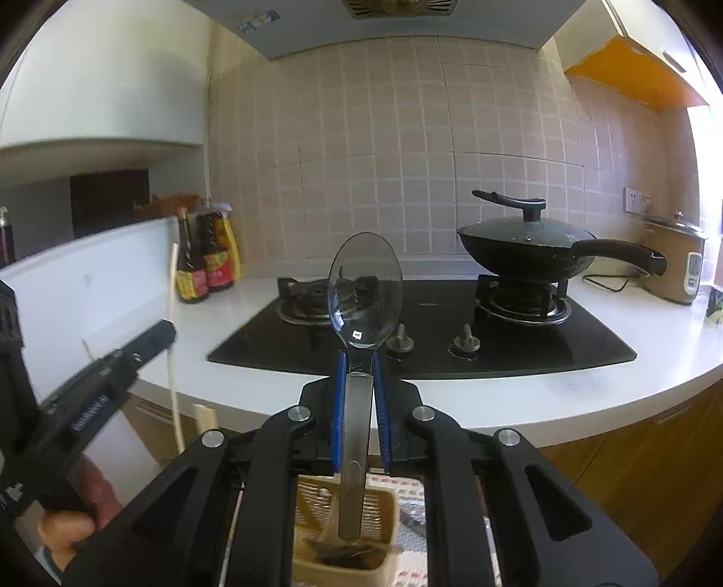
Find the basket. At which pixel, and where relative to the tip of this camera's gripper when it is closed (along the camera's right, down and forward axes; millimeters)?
[382, 519], offset (15, 127, 22)

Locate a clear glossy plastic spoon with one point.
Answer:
(364,295)

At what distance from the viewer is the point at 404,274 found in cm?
81.4

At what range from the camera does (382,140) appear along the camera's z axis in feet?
2.336

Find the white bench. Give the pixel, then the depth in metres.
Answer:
[565, 396], 0.261 metres

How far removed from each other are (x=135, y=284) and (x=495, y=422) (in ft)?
2.695

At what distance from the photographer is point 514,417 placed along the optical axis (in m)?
0.254

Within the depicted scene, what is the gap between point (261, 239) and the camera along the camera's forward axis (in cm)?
87.6

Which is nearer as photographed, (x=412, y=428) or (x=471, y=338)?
(x=412, y=428)

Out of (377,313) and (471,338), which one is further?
(471,338)

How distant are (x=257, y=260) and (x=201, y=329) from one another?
42.2 centimetres

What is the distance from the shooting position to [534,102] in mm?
572

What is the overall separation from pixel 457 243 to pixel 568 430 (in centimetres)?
62.5

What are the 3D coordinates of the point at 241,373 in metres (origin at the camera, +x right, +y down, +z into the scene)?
(-0.177, 0.119, 0.378)

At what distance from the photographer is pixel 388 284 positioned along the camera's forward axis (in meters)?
0.139

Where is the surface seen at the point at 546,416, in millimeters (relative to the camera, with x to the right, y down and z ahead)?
(212, 140, 242)

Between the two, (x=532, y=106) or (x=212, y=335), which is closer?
(x=212, y=335)

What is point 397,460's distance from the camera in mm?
64

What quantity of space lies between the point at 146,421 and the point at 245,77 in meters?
1.065

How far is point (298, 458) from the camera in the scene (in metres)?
0.063
